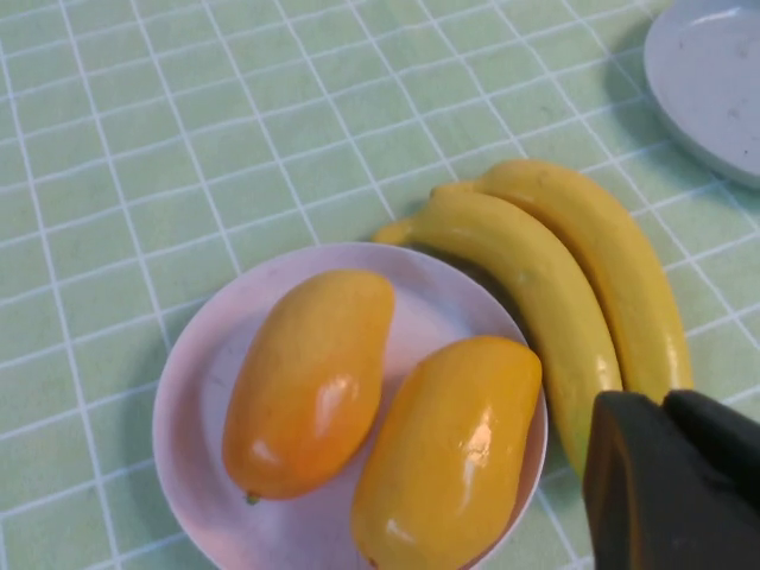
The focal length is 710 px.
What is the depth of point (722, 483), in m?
0.083
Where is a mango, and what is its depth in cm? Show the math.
Position in the image: (304, 400)
Opposite edges: (277, 499), (342, 270)
Size in the image = √((342 − 277)² + (499 − 270)²) = 238 px
Real size ≈ 10.8 cm
Distance = focal length × real size ÷ size in the image = 710 × 10.8 ÷ 238 = 32.2 cm
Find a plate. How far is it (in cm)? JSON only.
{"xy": [302, 533], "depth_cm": 32.6}
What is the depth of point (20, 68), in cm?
48.5
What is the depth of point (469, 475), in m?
0.275
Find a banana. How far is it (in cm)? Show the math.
Position in the image: (615, 255)
Opposite edges: (494, 166), (691, 364)
Size in the image = √((691 − 494)² + (364 − 166)²) = 279 px
Real size ≈ 14.5 cm
Distance = focal length × real size ÷ size in the image = 710 × 14.5 ÷ 279 = 36.9 cm
